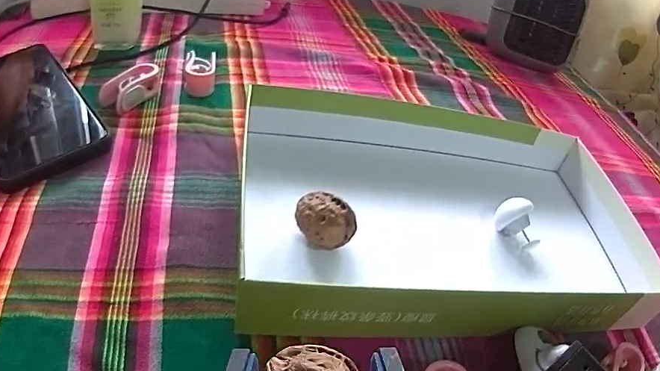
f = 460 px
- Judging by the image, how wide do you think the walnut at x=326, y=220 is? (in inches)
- 1.0 inches
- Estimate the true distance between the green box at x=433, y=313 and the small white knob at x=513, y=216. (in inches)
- 3.8 inches
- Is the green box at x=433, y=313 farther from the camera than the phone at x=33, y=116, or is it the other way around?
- The phone
